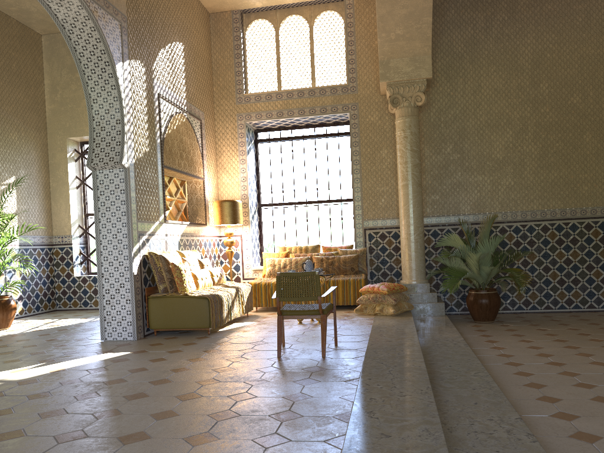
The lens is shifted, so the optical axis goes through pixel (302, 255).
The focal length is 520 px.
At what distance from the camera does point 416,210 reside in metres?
12.5

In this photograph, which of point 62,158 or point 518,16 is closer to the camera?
point 518,16

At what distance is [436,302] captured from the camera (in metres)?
12.2

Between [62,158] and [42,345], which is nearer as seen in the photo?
[42,345]

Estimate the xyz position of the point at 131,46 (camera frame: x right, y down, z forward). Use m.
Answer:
(-3.17, -3.89, 9.71)

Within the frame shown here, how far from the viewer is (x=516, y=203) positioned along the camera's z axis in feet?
42.5

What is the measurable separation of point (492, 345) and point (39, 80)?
13.9 meters

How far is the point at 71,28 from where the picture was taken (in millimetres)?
8655

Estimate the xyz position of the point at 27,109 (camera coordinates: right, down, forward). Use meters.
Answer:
(-7.54, -4.02, 14.34)

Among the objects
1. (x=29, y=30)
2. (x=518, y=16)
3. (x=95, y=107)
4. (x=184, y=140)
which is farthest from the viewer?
(x=29, y=30)

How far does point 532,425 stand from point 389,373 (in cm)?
163

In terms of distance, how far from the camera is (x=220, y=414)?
499 cm

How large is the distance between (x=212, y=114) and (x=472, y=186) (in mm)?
7074

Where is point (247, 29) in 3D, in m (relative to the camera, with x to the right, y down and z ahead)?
(-1.49, -6.17, 14.28)

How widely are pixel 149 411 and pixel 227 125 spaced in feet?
33.9

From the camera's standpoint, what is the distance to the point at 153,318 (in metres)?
9.73

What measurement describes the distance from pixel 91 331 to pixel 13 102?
7.14 metres

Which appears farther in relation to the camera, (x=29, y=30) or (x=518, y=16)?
(x=29, y=30)

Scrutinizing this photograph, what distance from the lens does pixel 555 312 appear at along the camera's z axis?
12.9 metres

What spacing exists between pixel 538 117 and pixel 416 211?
3855mm

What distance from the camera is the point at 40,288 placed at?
47.8ft

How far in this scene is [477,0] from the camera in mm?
12988

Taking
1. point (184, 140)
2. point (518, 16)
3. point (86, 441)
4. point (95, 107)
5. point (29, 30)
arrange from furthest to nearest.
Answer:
point (29, 30), point (518, 16), point (184, 140), point (95, 107), point (86, 441)
